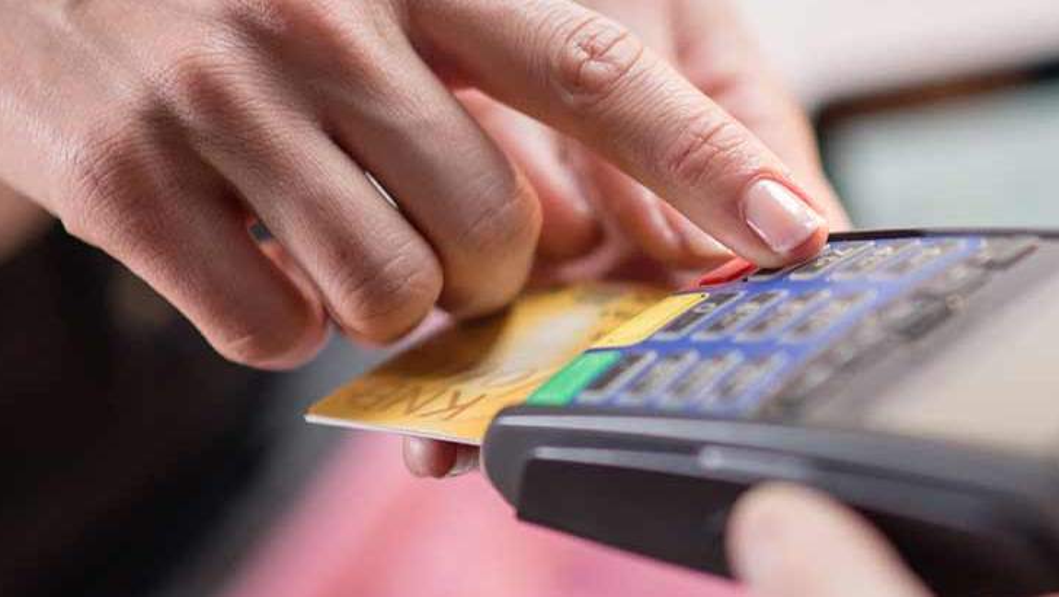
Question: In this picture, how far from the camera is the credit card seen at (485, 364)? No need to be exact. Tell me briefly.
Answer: The credit card seen at (485, 364) lies at roughly 370 millimeters from the camera.

